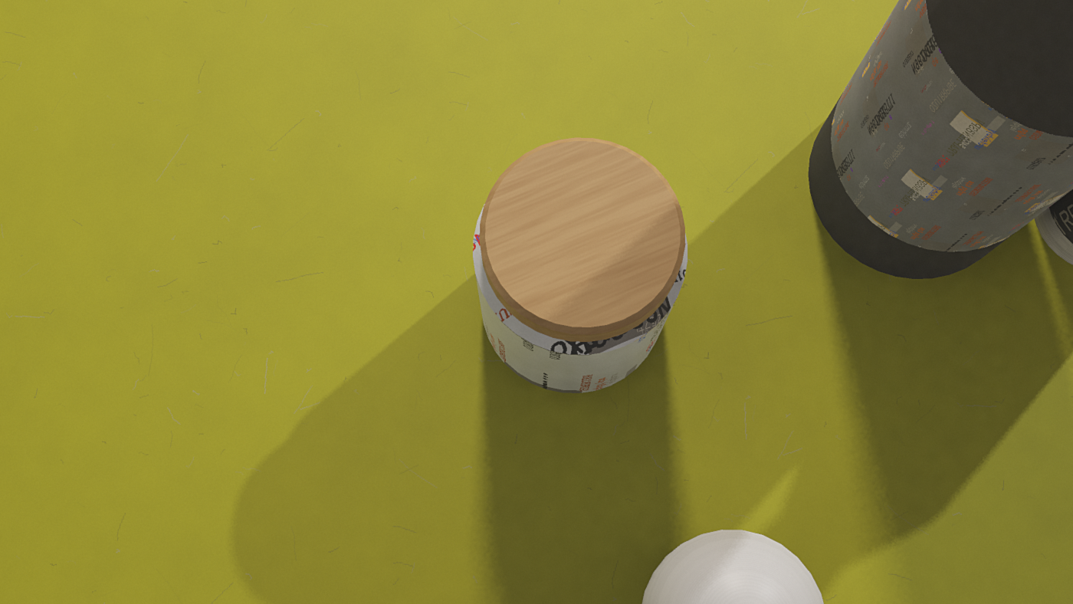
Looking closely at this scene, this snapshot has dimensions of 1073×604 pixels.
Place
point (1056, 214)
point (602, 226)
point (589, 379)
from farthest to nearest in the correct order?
point (1056, 214)
point (589, 379)
point (602, 226)

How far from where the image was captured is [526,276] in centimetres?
39.2

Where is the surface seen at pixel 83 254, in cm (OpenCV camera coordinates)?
(-18.9, -2.0, 49.9)

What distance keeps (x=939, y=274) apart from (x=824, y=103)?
8.9 centimetres

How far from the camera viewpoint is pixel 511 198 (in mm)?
398

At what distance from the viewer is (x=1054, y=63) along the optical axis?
1.035ft

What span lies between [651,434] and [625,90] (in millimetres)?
150

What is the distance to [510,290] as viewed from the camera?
39.0 cm

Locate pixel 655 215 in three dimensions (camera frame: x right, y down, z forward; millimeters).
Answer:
(40, -29, 397)

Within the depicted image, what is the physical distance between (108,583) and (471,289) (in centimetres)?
18.4

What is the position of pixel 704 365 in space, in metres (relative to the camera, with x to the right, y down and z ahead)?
(0.069, 0.026, 0.489)

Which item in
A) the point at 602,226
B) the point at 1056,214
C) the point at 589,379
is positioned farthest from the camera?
the point at 1056,214

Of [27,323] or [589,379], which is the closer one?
[589,379]

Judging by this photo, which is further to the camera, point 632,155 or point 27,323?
point 27,323

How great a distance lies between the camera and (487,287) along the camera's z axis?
16.10 inches

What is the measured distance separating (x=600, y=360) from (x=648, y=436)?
2.92 inches

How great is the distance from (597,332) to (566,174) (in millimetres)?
55

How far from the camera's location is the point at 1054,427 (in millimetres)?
483

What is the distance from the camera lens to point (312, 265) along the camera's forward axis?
19.60 inches

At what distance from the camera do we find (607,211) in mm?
397

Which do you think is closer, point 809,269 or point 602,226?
point 602,226

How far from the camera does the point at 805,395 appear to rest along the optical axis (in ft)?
1.593

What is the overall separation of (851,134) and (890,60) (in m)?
0.052
